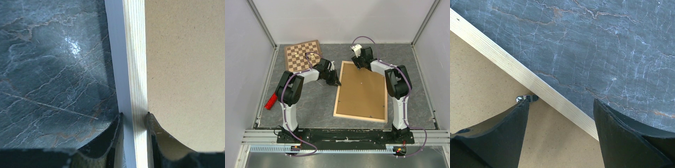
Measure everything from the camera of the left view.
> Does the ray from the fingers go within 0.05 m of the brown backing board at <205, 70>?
no
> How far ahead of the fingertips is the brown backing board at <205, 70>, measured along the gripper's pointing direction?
Around 0.068 m forward.
